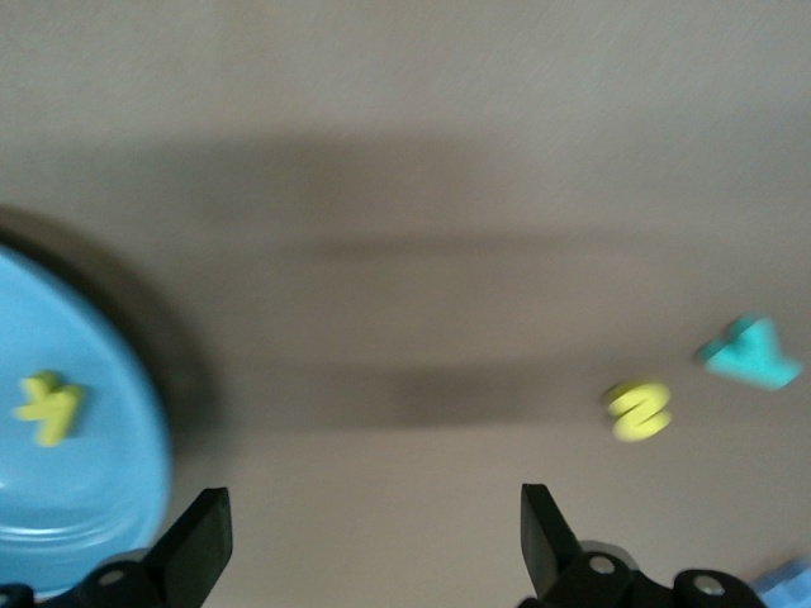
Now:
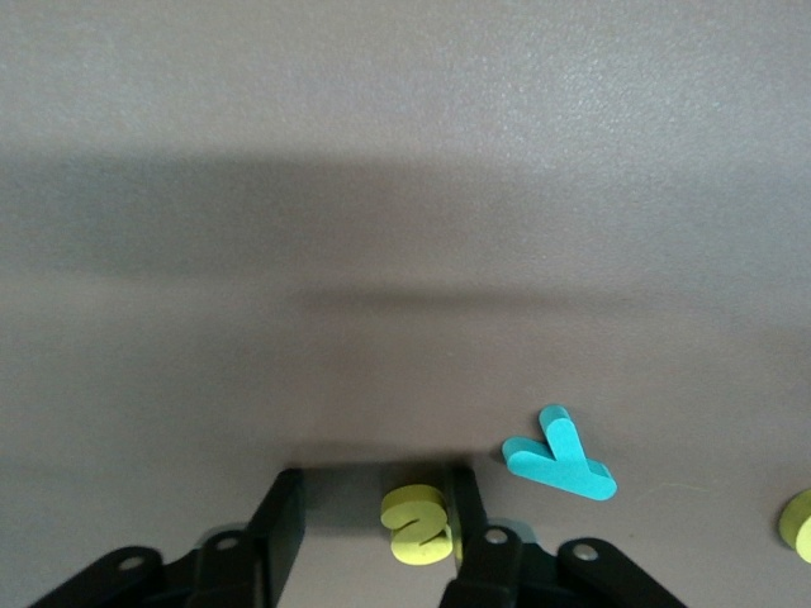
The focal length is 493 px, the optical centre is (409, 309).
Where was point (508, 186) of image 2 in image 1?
[731, 152]
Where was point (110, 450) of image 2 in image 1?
[421, 361]
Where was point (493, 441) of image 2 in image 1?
[701, 342]
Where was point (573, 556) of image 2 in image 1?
on the gripper
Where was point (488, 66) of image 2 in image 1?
[724, 65]
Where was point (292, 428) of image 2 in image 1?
[553, 339]
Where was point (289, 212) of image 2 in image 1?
[568, 182]
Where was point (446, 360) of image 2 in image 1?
[672, 283]
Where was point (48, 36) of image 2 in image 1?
[414, 74]
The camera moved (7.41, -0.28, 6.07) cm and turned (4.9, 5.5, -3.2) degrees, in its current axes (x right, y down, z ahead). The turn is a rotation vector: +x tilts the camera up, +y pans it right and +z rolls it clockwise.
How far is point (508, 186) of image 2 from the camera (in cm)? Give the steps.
In image 1: (731, 152)
Lens distortion: small
Without the rotation = (731, 152) rotated by (-4.9, -5.5, 3.2) degrees = (668, 220)
Shift in x = 668 - 508 = 160 px
Pixels from centre = 668 - 409 = 259 px
Depth = (focal length · move right - pixels from centre · move ahead) / shift = (493 · 7.41 - 259 · 6.07) / 160 = (3653.13 - 1572.13) / 160 = 2081 / 160 = 13.0 cm
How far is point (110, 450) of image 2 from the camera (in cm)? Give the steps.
In image 1: (421, 361)
Lens distortion: small
Without the rotation = (421, 361) rotated by (-4.9, -5.5, 3.2) degrees = (369, 404)
Shift in x = 369 - 110 = 259 px
Pixels from centre = 369 - 409 = -40 px
Depth = (focal length · move right - pixels from centre · move ahead) / shift = (493 · 7.41 - (-40) · 6.07) / 259 = (3653.13 - (-242.8)) / 259 = 3895.93 / 259 = 15.0 cm
